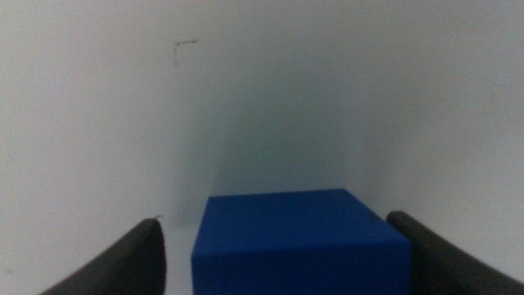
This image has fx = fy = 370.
The side offset from the fingertips to the blue cube @ (299,241) works out to 0.6 cm right.
